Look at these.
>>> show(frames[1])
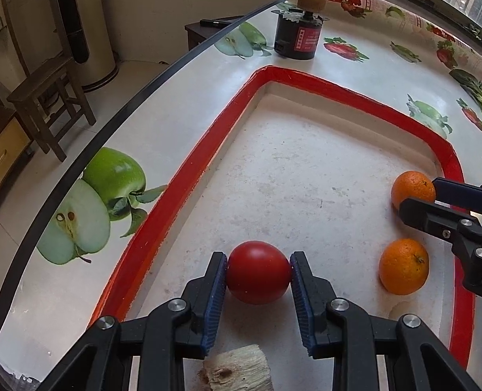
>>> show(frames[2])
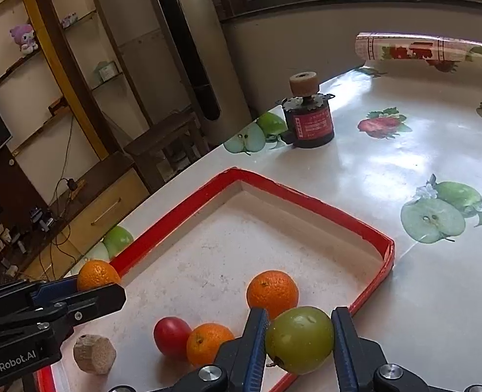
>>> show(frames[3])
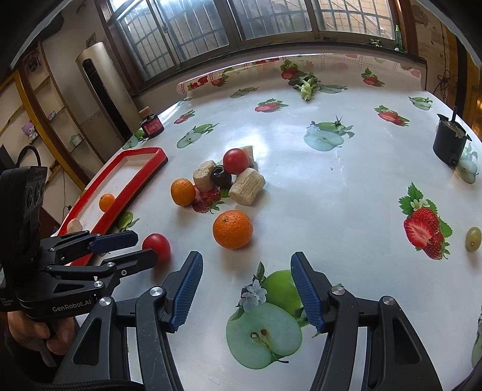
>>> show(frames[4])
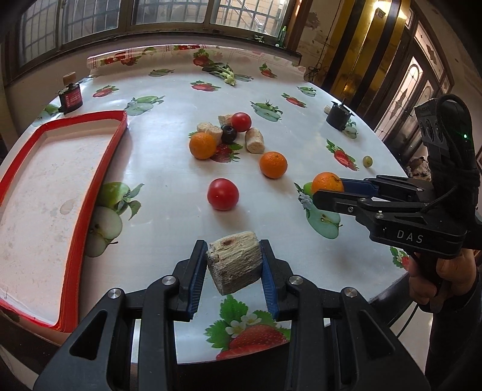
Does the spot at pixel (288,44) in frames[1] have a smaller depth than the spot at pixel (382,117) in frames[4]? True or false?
True.

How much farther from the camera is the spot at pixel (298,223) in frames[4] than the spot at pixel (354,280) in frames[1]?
75 mm.

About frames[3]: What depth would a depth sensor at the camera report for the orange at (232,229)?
156 mm.

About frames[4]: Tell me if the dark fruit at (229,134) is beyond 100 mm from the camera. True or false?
True.

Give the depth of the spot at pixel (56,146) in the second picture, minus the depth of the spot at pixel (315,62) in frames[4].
594 mm.

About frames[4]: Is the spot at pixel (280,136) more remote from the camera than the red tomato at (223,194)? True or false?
True.

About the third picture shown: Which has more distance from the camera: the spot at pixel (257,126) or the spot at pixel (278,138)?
The spot at pixel (257,126).

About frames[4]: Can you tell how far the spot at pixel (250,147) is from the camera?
258 mm.

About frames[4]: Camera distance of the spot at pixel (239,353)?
94 mm.

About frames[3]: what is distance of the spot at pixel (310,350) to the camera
100 mm.

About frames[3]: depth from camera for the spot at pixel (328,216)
168 mm.

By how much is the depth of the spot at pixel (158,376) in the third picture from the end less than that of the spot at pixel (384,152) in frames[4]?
159 mm.

